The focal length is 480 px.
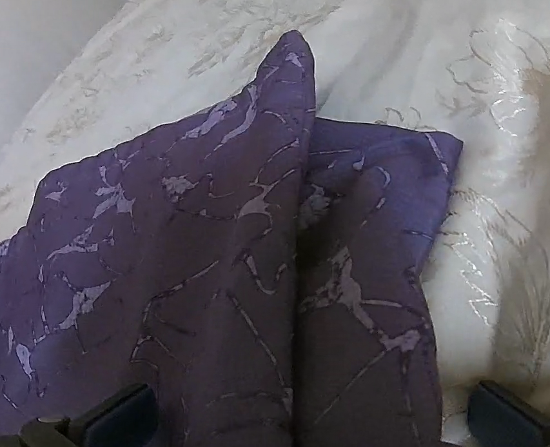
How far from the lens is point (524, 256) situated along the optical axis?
0.430ft

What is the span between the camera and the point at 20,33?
1.427 m

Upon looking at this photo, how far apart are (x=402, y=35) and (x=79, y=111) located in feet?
1.529

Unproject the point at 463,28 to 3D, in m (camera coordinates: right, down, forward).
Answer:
(0.090, -0.099, 0.210)

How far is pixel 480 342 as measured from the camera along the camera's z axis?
12.6 cm

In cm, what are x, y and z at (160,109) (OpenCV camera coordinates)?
(-9.6, -9.6, 38.6)

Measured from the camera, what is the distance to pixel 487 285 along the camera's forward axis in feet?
0.436

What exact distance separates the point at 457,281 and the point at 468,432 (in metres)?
0.049

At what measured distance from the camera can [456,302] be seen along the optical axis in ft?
0.444

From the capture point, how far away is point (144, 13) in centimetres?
74.9

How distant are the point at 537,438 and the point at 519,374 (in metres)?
0.038

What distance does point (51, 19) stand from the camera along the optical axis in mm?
1495

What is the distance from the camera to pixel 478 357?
0.409 feet

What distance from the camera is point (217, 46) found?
0.398 metres

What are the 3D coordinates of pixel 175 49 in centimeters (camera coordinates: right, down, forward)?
(-10.6, -18.2, 47.1)

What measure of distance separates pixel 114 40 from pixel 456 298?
793 millimetres
